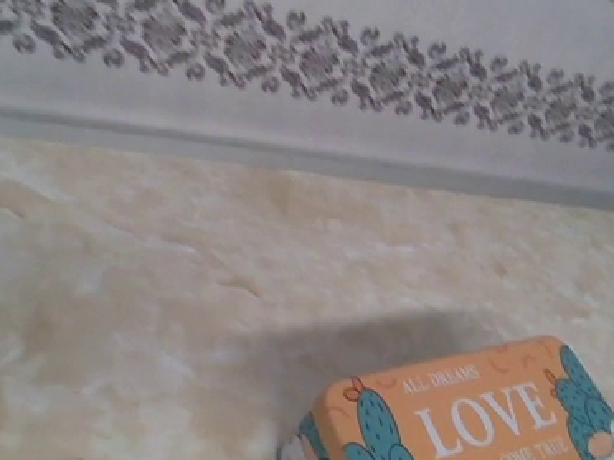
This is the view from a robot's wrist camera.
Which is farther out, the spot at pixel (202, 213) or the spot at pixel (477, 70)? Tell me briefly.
The spot at pixel (477, 70), I'd say.
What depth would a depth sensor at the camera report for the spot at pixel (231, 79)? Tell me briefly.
Somewhere near 49.4 cm.
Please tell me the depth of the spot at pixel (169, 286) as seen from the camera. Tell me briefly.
About 40.1 cm from the camera.
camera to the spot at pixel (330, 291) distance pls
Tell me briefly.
Roughly 44.8 cm from the viewpoint.
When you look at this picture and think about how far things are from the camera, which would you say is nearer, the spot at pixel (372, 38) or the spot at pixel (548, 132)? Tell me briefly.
Pretty sure it's the spot at pixel (372, 38).
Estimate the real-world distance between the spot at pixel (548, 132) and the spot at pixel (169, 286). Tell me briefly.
Straight line: 39.7 cm.
